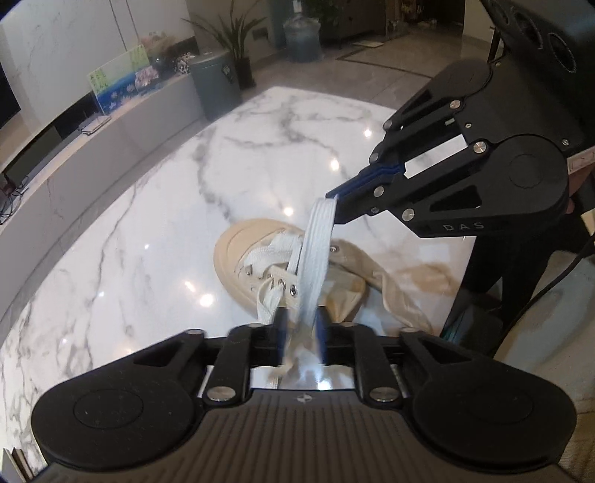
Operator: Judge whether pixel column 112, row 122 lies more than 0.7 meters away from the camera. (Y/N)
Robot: Y
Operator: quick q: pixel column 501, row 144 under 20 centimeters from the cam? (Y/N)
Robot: Y
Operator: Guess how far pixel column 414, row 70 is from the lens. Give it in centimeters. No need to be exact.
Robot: 170
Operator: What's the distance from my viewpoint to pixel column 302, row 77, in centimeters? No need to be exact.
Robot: 168
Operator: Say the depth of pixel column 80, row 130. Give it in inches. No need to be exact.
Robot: 44
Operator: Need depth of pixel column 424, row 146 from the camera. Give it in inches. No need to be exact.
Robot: 6
